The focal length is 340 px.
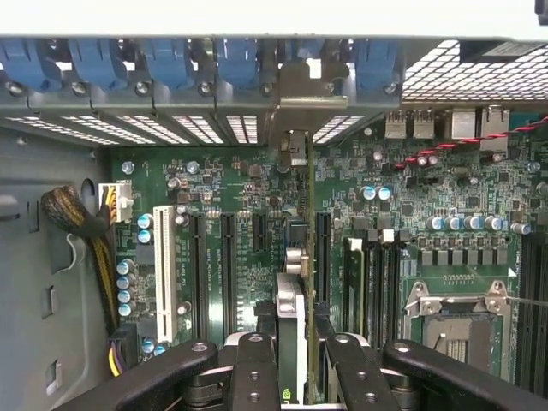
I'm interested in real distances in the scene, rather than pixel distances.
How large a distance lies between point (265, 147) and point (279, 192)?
3.0 centimetres

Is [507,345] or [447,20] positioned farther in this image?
[507,345]

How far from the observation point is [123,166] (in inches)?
8.45

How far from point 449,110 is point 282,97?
0.134m

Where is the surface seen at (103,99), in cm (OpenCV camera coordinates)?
(-5.5, -3.6, 10.8)

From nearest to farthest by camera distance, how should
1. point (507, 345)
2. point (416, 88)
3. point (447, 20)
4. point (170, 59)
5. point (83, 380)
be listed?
point (447, 20)
point (170, 59)
point (416, 88)
point (83, 380)
point (507, 345)

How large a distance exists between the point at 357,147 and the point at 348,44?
126 mm

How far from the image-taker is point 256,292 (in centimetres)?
22.5

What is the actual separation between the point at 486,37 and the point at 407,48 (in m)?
0.037

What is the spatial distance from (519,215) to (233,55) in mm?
229

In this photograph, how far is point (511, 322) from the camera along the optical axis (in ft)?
0.767

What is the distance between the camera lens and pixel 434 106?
0.193m

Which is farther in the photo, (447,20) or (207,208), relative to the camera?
(207,208)

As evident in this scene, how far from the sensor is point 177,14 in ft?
0.225

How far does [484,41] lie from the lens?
8.4cm

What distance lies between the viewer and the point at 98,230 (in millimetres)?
164

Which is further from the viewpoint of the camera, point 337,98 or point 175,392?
point 337,98

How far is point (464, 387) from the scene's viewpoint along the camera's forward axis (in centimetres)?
8.2

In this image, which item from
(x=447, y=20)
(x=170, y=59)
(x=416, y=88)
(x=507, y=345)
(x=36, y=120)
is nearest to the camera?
(x=447, y=20)

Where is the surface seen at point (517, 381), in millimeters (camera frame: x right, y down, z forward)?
(174, 122, 237)

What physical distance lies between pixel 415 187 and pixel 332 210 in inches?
2.28

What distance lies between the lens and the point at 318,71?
0.109 m

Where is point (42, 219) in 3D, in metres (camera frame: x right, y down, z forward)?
(-0.109, 0.005, 0.158)
